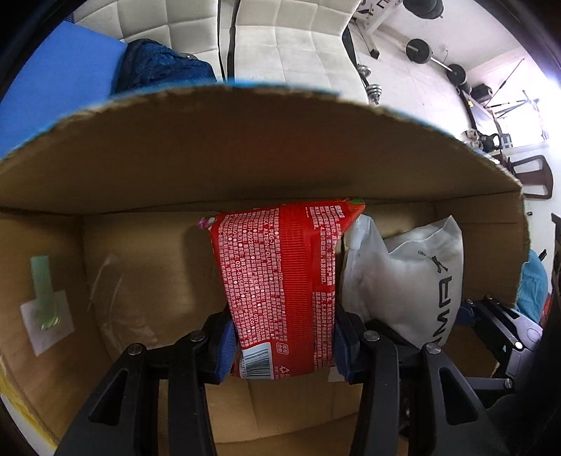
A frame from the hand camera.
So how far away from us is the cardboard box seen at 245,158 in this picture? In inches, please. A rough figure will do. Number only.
3
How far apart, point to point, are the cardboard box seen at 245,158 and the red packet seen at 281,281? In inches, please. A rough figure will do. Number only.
2
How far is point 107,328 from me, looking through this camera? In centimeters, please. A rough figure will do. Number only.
11
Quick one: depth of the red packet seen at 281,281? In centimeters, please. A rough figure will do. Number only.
10
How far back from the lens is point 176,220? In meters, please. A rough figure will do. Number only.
0.12
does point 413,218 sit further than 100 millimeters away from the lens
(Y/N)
Y
